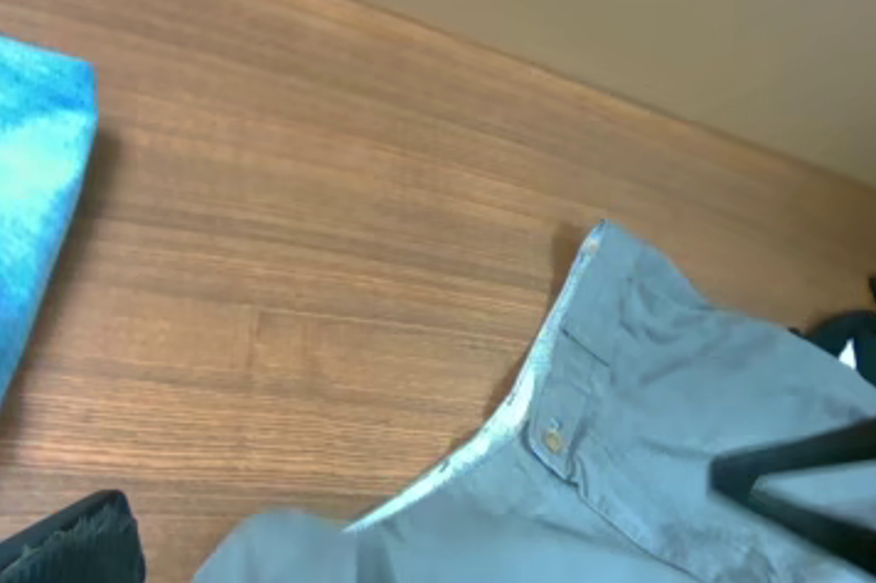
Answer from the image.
Q1. Need the left-right offset of the waistband button @ 552,439 wrt the fingertips.
A1. right 1.3 cm

Q2. How far to go forward till I'm level with the waistband button @ 552,439?
A. 65.5 cm B. 34.4 cm
A2. B

